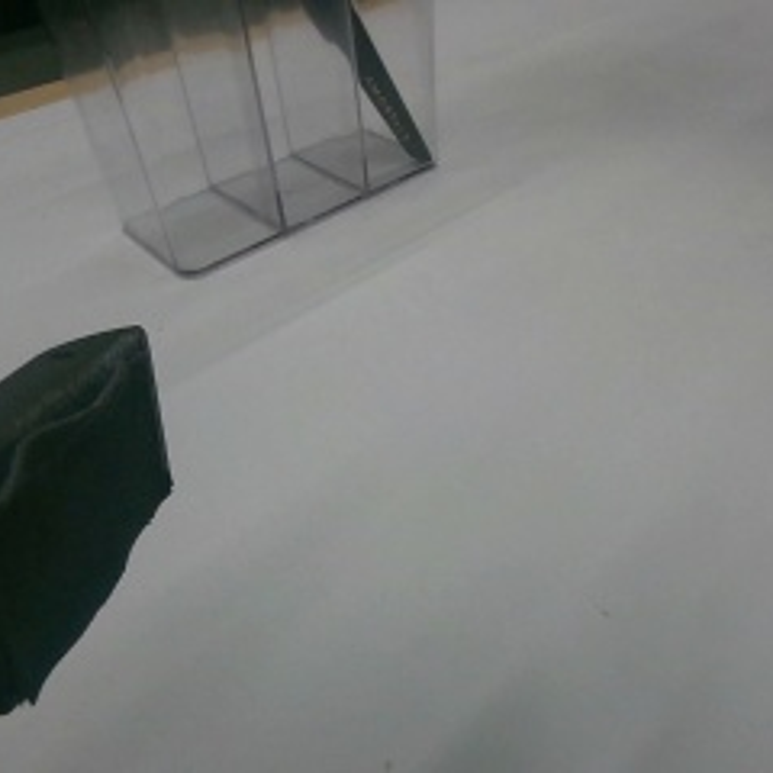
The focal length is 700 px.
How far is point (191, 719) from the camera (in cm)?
14.2
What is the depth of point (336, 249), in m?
0.270
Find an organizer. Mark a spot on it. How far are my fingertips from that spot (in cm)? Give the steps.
Where the fingertips would meet: pixel (472, 356), depth: about 10.8 cm
Organizer: pixel (259, 101), depth: about 23.5 cm
Ahead = object depth - fingertip depth = 23.5 - 10.8 = 12.7 cm
Right of the fingertips: about -6.6 cm
Down from the fingertips: about -9.2 cm
Straight-line distance = sqrt(ahead^2 + right^2 + down^2) = sqrt(12.7^2 + (-6.6)^2 + (-9.2)^2) = 17.0 cm
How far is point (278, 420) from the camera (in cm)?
20.4
